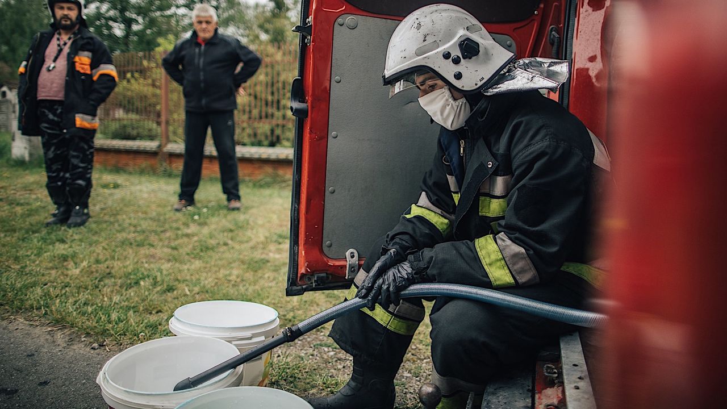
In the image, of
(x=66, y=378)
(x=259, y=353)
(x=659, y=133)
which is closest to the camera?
(x=659, y=133)

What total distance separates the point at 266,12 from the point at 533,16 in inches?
809

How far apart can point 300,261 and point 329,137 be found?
23.0 inches

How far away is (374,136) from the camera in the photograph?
251 cm

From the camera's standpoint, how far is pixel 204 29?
619 cm

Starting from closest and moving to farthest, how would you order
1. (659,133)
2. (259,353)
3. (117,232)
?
(659,133), (259,353), (117,232)

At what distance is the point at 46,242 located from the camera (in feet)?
14.7

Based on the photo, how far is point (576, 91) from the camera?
91.9 inches

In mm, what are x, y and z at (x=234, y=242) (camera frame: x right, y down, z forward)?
(-1202, 353, 5039)

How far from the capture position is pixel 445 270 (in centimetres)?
182

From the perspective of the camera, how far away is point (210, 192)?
7738 mm

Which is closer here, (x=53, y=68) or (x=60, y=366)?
(x=60, y=366)

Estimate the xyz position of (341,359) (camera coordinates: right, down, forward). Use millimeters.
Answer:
(-116, 819, 2854)

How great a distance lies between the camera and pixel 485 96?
193 cm

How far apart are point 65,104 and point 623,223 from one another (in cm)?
539

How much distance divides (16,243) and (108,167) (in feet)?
20.0

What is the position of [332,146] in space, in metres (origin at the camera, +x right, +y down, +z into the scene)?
(-0.14, -0.26, 2.45)

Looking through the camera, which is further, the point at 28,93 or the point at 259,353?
the point at 28,93

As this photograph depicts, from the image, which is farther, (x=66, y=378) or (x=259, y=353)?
(x=66, y=378)

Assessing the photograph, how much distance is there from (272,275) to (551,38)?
2.59m

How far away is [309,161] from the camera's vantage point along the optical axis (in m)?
2.43

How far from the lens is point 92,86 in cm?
516

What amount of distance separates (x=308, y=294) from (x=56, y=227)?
2785 mm
